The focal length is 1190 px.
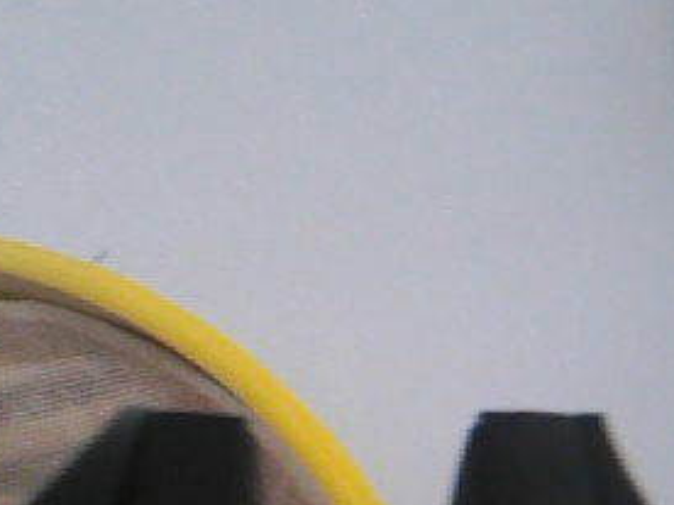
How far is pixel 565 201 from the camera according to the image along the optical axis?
13.82 inches

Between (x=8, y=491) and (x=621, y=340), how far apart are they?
16.8cm

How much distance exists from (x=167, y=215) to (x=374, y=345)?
0.241 ft

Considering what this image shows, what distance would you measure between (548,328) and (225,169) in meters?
0.106

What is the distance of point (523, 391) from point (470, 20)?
0.119m

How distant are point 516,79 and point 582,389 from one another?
98mm

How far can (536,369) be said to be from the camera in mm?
334

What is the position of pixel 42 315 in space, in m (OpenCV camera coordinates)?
(-0.068, 0.015, 0.279)

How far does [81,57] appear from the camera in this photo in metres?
0.375

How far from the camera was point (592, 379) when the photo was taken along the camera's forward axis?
333mm

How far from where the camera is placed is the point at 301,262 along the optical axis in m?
0.348

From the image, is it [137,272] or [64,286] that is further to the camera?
[137,272]

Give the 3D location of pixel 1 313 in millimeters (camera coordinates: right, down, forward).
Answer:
(-78, 14, 280)

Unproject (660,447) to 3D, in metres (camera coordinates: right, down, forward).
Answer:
(0.088, 0.053, 0.325)

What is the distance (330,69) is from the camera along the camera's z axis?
1.214 feet

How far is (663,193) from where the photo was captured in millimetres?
350

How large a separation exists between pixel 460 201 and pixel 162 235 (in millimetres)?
89

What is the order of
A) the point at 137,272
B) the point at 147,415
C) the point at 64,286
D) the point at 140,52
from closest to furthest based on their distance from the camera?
the point at 147,415
the point at 64,286
the point at 137,272
the point at 140,52

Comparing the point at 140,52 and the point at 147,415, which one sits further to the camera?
the point at 140,52

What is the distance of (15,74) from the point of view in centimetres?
37.4

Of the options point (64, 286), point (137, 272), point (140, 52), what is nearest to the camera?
point (64, 286)

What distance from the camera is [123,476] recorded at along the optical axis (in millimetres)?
103

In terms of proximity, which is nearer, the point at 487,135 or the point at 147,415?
the point at 147,415
